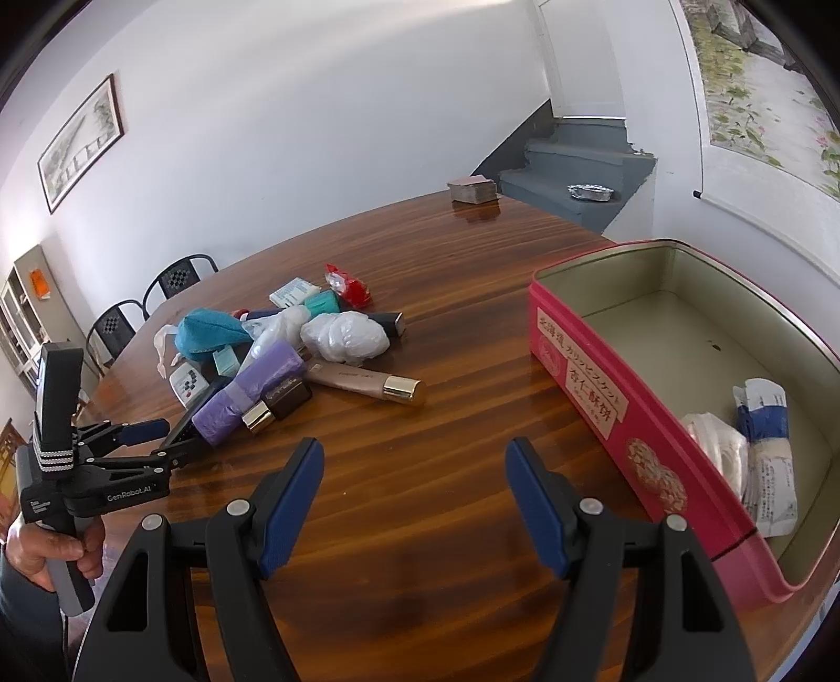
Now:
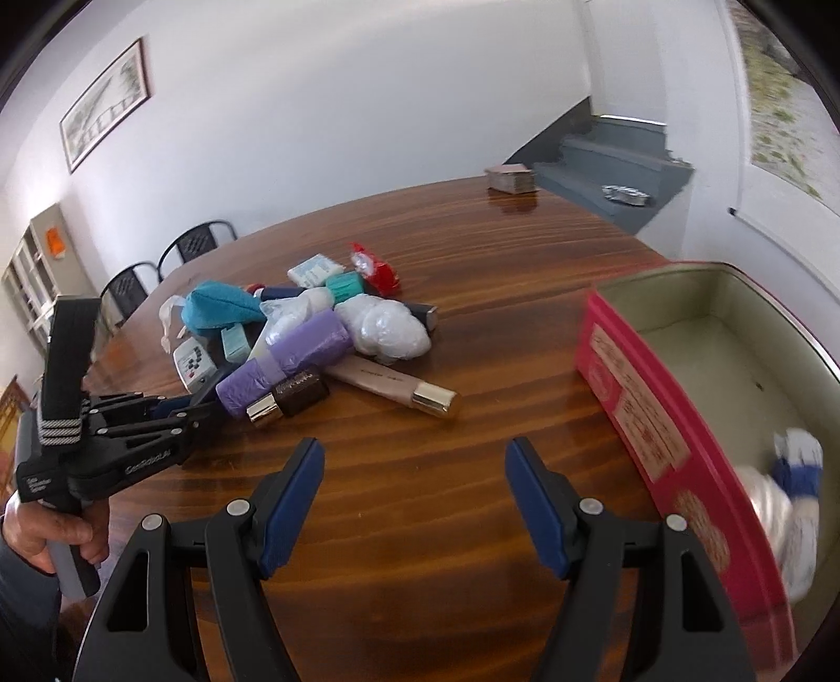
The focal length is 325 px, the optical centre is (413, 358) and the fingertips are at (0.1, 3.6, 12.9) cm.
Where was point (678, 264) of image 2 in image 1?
[621, 246]
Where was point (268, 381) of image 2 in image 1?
[256, 390]
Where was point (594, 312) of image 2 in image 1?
[535, 298]
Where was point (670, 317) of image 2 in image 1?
[622, 296]
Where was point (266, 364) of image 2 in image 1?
[254, 375]
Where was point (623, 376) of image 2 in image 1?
[566, 349]
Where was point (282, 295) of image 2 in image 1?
[263, 315]
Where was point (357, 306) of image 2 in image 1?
[326, 317]
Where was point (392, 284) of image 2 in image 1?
[364, 298]
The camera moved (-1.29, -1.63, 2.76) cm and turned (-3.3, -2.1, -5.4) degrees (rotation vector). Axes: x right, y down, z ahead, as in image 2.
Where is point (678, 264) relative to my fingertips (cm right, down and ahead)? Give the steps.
Match in image 1: (621, 246)
Lens distortion: too large to triangulate
Depth by eye ≈ 17.7 cm
Right of the camera ≈ 20.1 cm
Down from the camera ≈ -7.2 cm
Offset = (right, down, depth) - fingertips = (20.1, -7.2, 17.7) - (0.1, 3.6, 12.9) = (20.0, -10.8, 4.8) cm
Would the fingertips close on that exact spot? no
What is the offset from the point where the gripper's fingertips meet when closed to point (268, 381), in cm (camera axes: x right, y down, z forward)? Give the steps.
Match in image 1: (256, 390)
Lens distortion: small
With the camera's turn undone = (256, 390) rotated by (3.3, 2.1, 5.4) degrees = (269, 357)
Parallax in y = 357 - 381 = -24 px
Pixels from centre = 357 - 358 = -1 px
Depth = (focal length · move down - pixels from centre · move ahead) / parallax = (325 · (-1.63) - (-1) · 2.76) / (-24) = (-529.75 - (-2.76)) / (-24) = -526.99 / (-24) = 22.0 cm
Right of the camera ≈ -10.7 cm
Down from the camera ≈ 1.6 cm
Offset = (right, down, depth) - fingertips = (-10.7, 1.6, 22.0) - (0.1, 3.6, 12.9) = (-10.8, -2.0, 9.1) cm
Would the fingertips close on that exact spot? no
